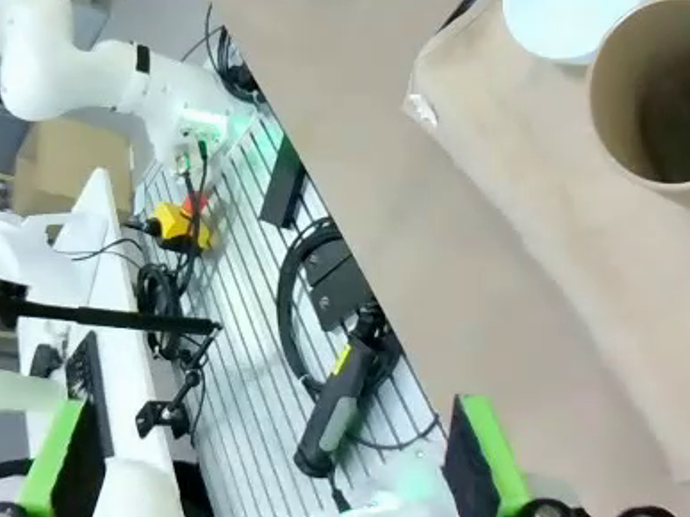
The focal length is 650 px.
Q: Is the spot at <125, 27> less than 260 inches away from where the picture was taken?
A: Yes.
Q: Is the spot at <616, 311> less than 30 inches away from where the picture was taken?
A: Yes.
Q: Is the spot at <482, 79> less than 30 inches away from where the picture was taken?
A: Yes.
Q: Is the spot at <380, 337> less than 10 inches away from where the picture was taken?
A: No.
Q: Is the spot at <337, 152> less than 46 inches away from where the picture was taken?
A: Yes.
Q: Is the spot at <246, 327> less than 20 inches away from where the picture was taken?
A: No.
